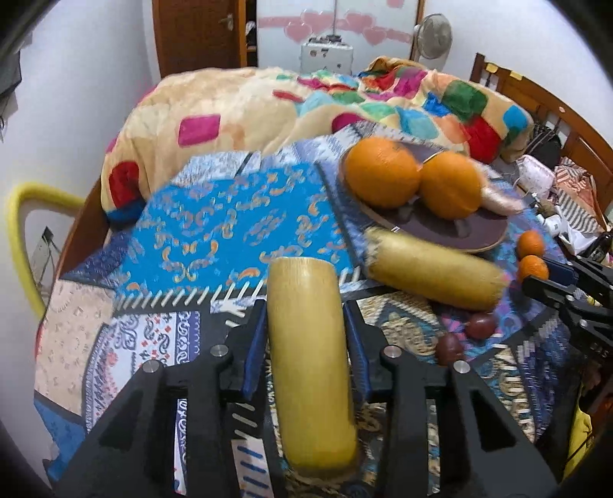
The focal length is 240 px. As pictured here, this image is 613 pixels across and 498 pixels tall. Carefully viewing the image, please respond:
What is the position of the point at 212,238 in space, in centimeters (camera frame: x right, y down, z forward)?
(-8.0, -0.8, 18.8)

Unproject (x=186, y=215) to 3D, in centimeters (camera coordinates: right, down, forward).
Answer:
(-11.7, -3.1, 20.5)

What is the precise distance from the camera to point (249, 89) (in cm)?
51.1

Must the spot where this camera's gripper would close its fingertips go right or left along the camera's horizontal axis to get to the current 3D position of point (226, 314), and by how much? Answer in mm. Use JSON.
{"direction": "left", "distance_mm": 54}

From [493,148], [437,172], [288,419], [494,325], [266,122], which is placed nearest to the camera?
[288,419]

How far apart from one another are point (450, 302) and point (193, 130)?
1.645 ft

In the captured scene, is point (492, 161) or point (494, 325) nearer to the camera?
point (494, 325)

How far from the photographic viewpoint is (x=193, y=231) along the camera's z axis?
193 mm

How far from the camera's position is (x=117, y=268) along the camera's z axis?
1.039 feet

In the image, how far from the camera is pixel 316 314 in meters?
0.098

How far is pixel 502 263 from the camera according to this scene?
0.172 m

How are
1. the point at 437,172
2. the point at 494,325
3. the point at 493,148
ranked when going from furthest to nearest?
the point at 493,148, the point at 437,172, the point at 494,325

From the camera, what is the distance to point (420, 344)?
132mm

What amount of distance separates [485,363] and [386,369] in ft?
0.378

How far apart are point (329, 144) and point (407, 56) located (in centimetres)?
205.3

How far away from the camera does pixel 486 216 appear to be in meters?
0.198

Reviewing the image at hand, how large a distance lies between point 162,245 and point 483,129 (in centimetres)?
76.9

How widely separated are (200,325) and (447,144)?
24.09 inches

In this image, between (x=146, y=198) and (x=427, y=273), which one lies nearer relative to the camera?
(x=427, y=273)

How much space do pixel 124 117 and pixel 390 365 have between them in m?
2.157

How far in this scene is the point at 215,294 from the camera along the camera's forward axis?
6.10 inches

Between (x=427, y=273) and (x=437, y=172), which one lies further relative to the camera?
(x=437, y=172)

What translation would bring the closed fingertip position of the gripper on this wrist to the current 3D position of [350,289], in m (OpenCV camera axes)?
(0.030, -0.006, 0.029)

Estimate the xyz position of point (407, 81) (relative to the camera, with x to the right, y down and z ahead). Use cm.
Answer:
(38.4, -63.9, 67.9)

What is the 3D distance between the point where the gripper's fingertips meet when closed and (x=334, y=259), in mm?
57

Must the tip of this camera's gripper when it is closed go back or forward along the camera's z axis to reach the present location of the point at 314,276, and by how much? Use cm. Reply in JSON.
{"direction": "back", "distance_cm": 2.3}

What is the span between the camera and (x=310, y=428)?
0.074 meters
